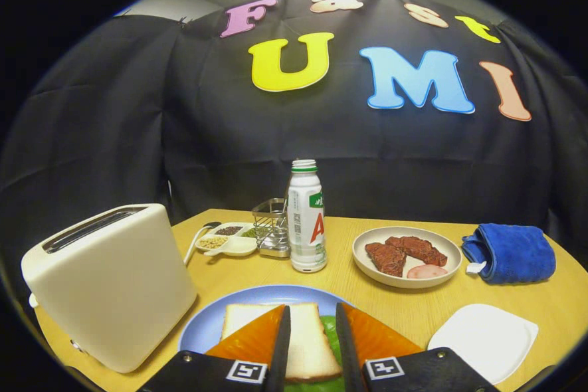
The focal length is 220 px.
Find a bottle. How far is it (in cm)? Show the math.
Pixel: (304, 212)
Edge pixels: (286, 216), (324, 214)
Apparent size = sqrt((324 - 286)**2 + (216 - 214)**2) = 38 px
Actual size ~ 5.9 cm
Distance from the camera = focal length * actual size / apparent size = 220 * 5.9 / 38 = 34.2 cm
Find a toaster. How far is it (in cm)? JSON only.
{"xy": [139, 292], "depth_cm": 16.0}
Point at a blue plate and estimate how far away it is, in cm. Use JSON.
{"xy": [200, 333], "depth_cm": 18.9}
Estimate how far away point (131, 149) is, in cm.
62.9
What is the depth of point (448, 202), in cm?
56.9
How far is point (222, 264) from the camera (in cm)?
38.6
